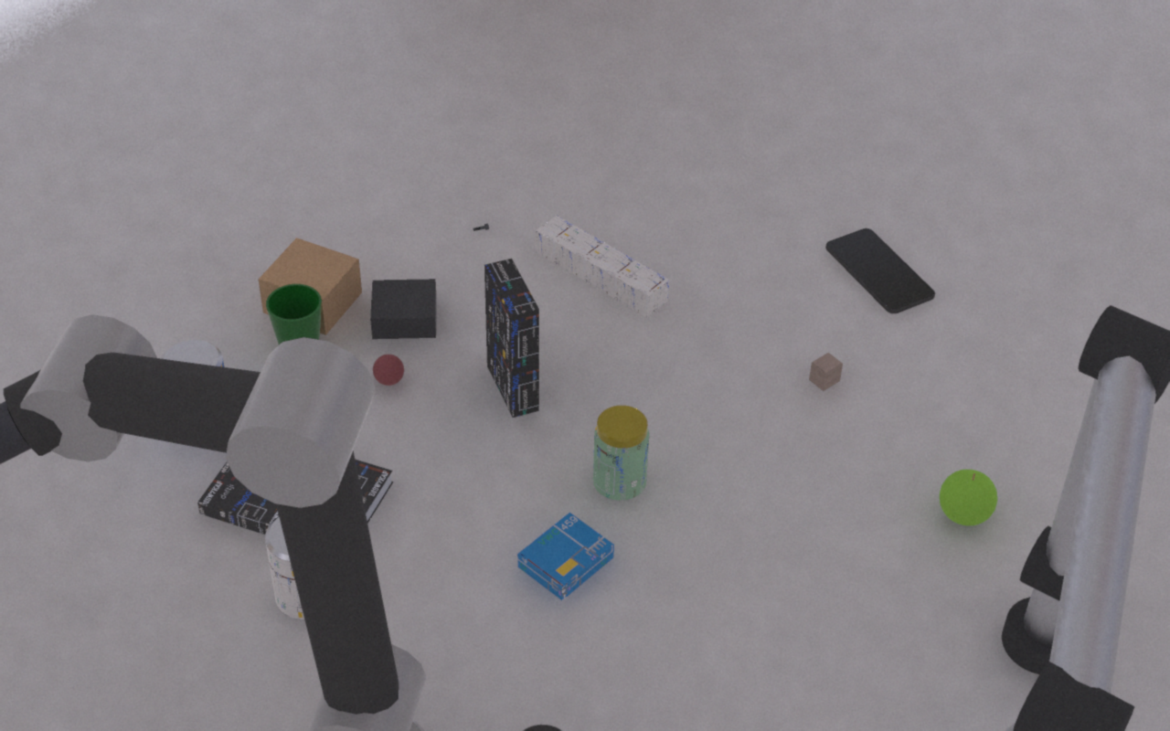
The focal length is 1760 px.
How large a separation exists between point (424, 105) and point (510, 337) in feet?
2.221

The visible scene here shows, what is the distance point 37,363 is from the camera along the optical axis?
223.6 centimetres

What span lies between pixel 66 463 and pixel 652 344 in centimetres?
74.4

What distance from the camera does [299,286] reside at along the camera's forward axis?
222.9 centimetres

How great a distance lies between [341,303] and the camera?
2.294 meters

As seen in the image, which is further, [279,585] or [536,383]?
[536,383]

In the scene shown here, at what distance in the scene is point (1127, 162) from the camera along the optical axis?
101.44 inches

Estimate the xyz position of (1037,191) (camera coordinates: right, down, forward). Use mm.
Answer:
(650, -250, 2524)

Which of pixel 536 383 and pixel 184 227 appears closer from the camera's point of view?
pixel 536 383

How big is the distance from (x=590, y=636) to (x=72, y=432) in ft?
2.034

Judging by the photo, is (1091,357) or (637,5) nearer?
(1091,357)

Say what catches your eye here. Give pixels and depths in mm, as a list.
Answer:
- cup (294, 312): 2252 mm
- phone (880, 270): 2381 mm

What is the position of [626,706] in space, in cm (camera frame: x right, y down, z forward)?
(4.4, 36.5, 188.0)

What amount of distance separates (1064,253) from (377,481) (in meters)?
1.014

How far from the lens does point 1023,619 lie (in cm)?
193.1

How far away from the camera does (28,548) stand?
2.020 m

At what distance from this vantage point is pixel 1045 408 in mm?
2211

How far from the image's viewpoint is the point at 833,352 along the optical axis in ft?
7.472
